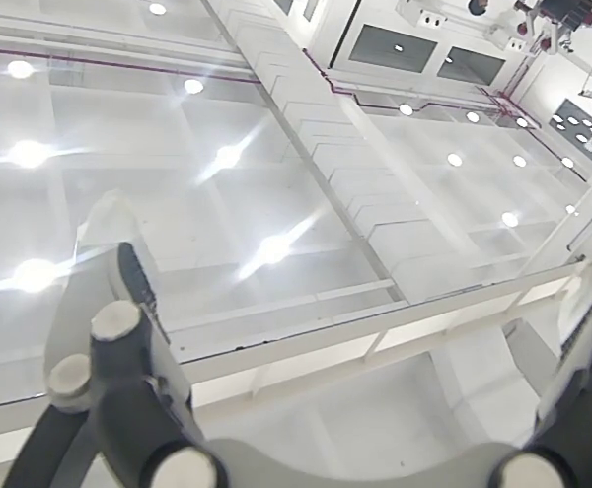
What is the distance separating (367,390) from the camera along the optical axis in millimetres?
3716

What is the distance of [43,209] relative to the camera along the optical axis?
3.516m

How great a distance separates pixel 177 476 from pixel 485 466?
39 millimetres

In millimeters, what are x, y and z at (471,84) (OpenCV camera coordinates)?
(2512, -2255, 6247)

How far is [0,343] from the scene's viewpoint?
9.886 feet

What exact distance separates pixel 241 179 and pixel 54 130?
1.608 m

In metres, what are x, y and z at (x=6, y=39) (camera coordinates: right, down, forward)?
(-2.682, -1.878, 4.271)

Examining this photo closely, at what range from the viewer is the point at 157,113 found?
173.16 inches

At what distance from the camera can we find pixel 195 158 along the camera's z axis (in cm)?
428.7

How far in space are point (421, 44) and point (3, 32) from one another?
4.565 m

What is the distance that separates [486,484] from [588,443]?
0.018 meters

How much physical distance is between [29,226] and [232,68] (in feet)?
8.744

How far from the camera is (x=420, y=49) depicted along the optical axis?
565.5cm

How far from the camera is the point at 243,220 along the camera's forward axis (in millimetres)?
4116

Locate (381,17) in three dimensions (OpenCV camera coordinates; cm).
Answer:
(102.2, -266.8, 516.4)

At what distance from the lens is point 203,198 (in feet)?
13.427

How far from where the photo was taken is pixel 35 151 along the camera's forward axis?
380.1 cm
